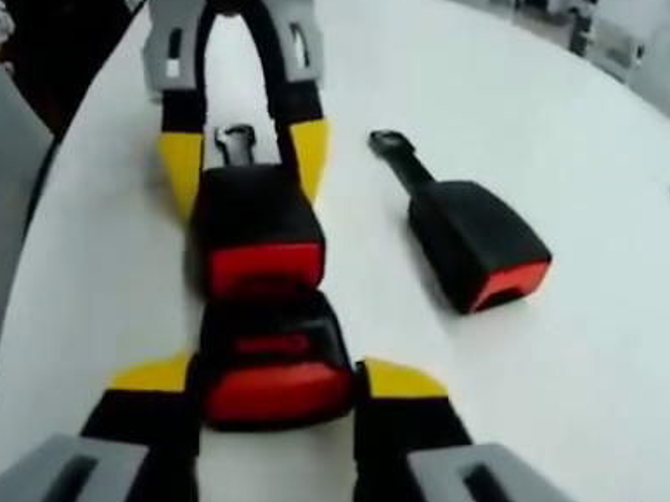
measured depth of the spot at x=236, y=97: 28.2 centimeters
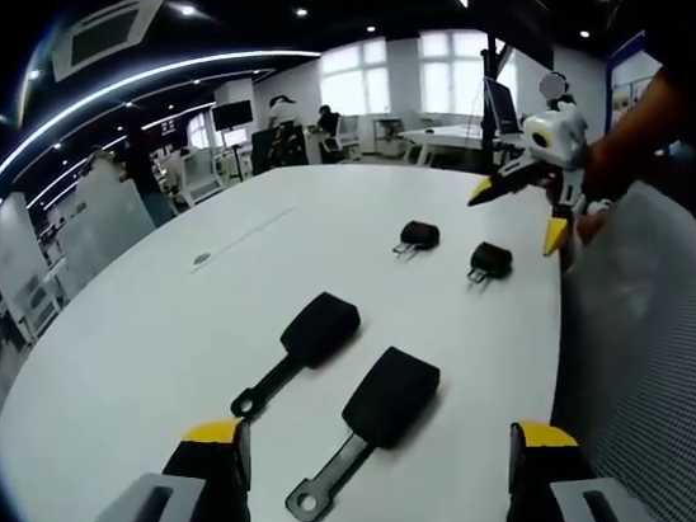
measured depth of the spot at x=332, y=366: 23.5 centimeters
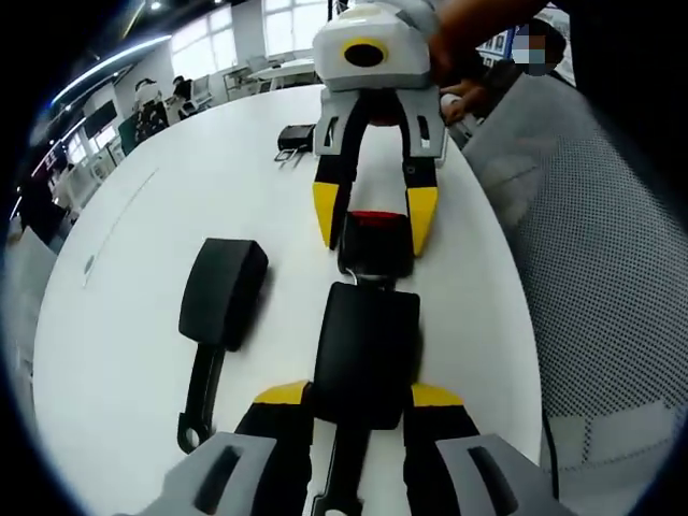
measured depth of the spot at x=478, y=262: 15.9 centimeters
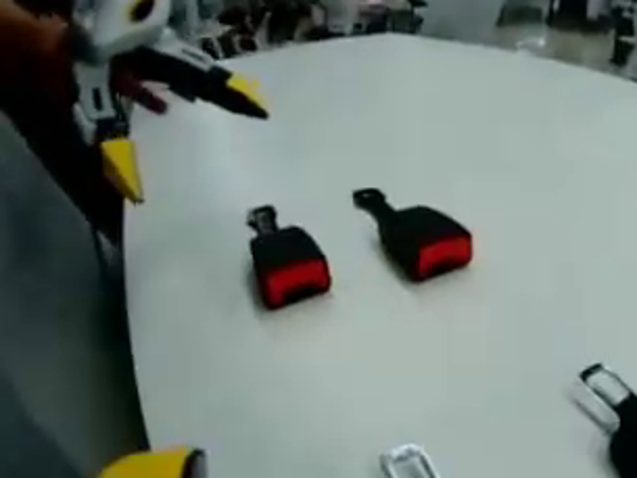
measured depth of the spot at x=498, y=113: 64.2 centimeters
